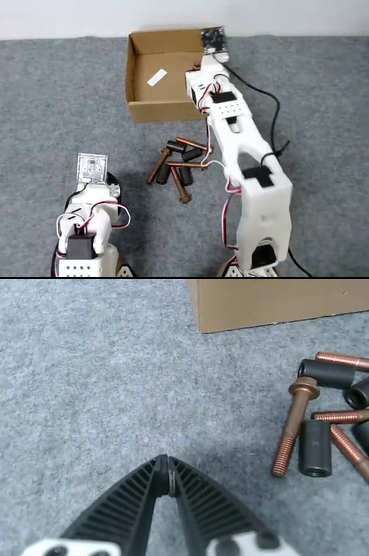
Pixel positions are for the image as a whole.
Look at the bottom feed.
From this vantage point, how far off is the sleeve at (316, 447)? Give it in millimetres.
approx. 163 millimetres
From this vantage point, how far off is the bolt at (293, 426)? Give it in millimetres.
approx. 176 millimetres
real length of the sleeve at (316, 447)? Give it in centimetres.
approx. 3.7 centimetres
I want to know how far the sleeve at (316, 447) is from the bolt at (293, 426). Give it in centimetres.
approx. 2.0 centimetres
